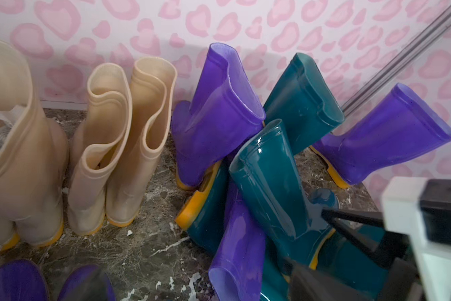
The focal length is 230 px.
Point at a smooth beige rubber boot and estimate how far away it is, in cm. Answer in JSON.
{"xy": [153, 71], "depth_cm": 30.7}
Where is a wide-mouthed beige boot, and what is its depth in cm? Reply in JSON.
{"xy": [108, 91], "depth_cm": 27.2}
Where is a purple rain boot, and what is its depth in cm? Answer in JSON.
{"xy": [401, 130], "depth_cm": 51.6}
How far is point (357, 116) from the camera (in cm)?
82.0
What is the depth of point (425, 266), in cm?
15.1
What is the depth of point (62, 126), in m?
0.51
